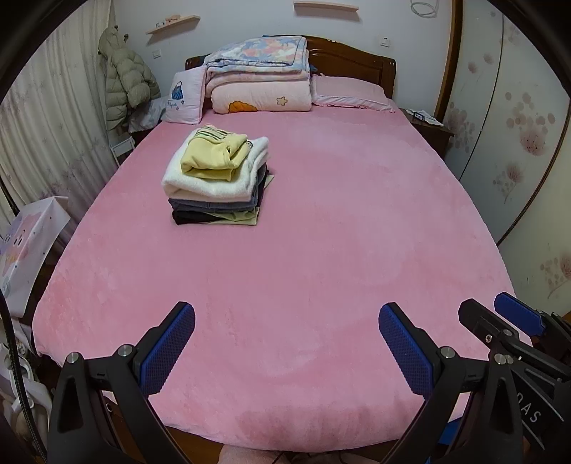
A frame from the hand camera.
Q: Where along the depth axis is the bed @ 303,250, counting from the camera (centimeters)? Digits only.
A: 57.2
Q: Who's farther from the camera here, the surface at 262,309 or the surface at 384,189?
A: surface at 384,189
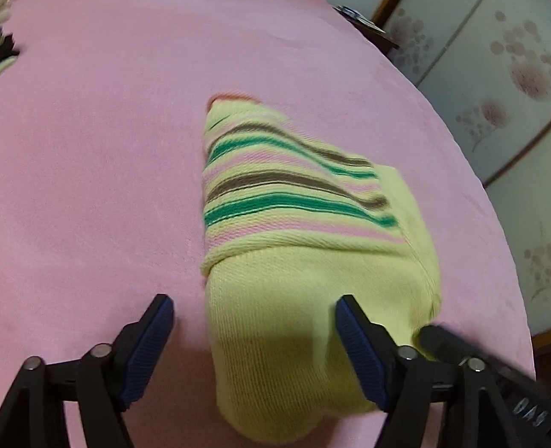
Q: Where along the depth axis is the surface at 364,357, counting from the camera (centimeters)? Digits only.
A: 7.9
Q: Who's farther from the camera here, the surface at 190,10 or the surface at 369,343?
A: surface at 190,10
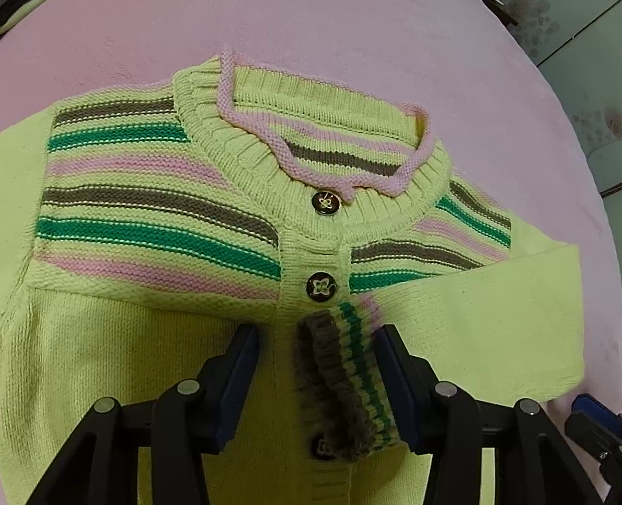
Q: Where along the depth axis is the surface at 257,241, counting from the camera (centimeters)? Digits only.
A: 11.9
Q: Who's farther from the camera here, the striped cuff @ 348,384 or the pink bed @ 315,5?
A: pink bed
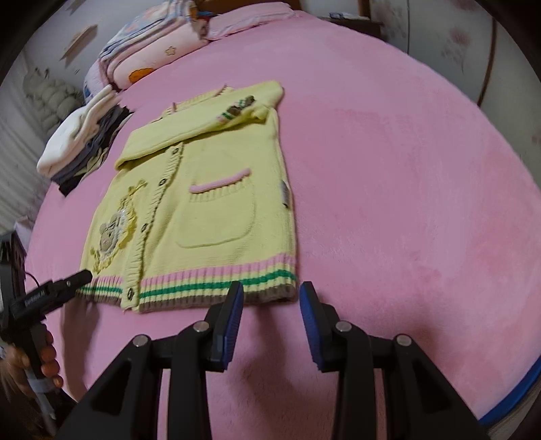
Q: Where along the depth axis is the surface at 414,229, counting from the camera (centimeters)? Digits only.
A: 14.0
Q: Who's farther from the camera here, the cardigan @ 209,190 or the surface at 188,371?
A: cardigan @ 209,190
